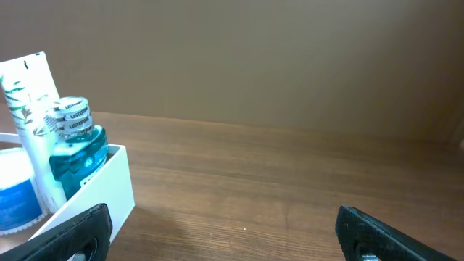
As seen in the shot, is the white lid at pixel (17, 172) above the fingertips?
Yes
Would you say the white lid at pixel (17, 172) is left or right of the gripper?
Left
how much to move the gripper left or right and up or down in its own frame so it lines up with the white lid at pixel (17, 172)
Left by 9.9 inches, down by 3.5 inches
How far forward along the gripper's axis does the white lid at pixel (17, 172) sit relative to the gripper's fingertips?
Approx. 6.1 inches
